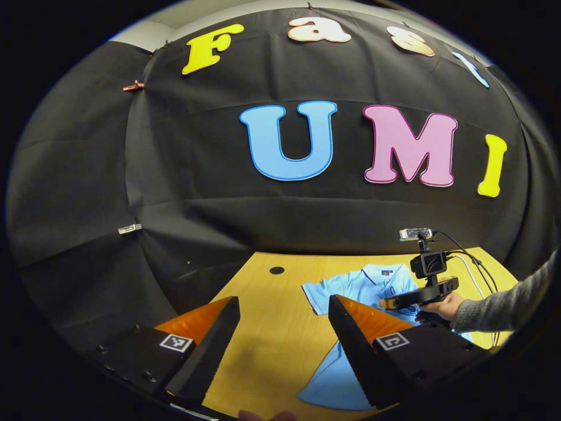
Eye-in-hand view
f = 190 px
Of the spot at (163, 262) and the spot at (367, 119), the one with the larger depth is the spot at (163, 262).
Between the spot at (384, 138) and the spot at (208, 310), the one that comes first in depth is the spot at (208, 310).
From the spot at (163, 262) to the spot at (208, 310) it is twenty-eight inches.
The spot at (273, 305) lies at roughly nineteen inches from the camera.
Of the spot at (237, 85) and the spot at (242, 339), the shallower in depth is the spot at (242, 339).
Going straight from the spot at (367, 119) to the spot at (273, 305) covers twenty-eight inches.
